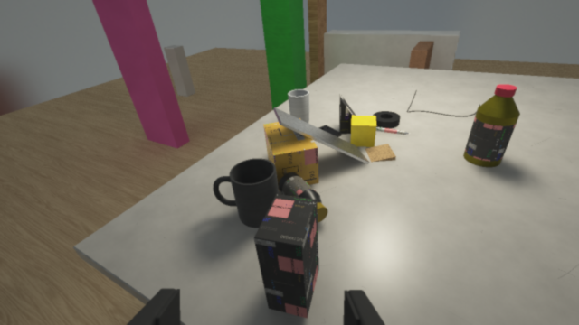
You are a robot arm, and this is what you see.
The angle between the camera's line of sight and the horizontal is 33 degrees.
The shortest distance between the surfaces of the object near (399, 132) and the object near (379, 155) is 7 cm.
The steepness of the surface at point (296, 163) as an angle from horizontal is 90 degrees.
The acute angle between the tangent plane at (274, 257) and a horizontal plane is 90 degrees.
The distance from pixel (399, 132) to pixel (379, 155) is 12 cm.
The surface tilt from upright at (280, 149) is 89 degrees.
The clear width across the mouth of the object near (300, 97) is 5 cm.
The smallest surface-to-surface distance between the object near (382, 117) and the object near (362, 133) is 5 cm.
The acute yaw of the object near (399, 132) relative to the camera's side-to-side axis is 26 degrees.
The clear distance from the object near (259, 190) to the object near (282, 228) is 8 cm.
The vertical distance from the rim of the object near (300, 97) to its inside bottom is 8 cm.
